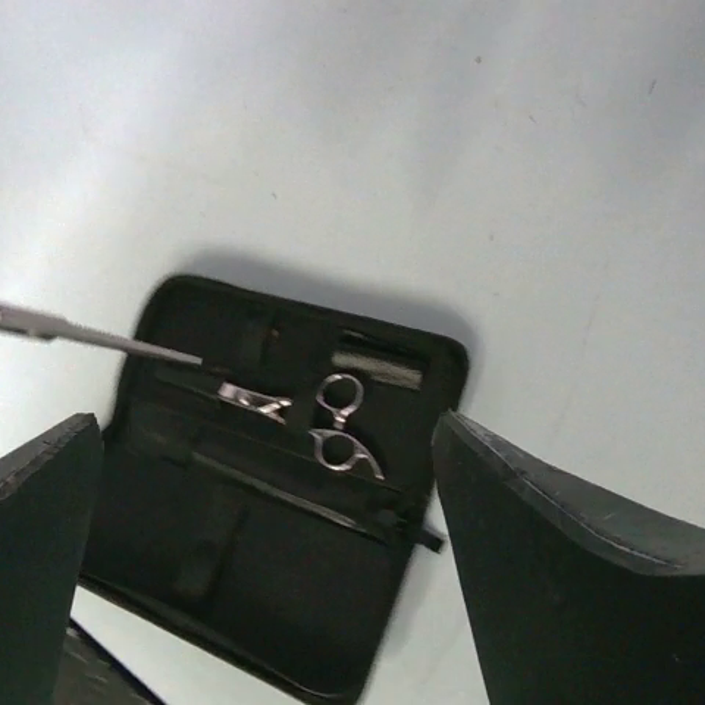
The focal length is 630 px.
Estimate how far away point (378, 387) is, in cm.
37.1
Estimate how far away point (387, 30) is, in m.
0.44
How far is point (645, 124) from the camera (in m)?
0.36
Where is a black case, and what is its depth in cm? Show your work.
Location: (248, 544)
Endpoints: (230, 661), (316, 307)
Apparent size = sqrt((316 - 230)^2 + (661 - 307)^2) = 364 px
Real size: about 20.9 cm
Distance from the camera = focal length * real size / apparent size = 630 * 20.9 / 364 = 36.2 cm
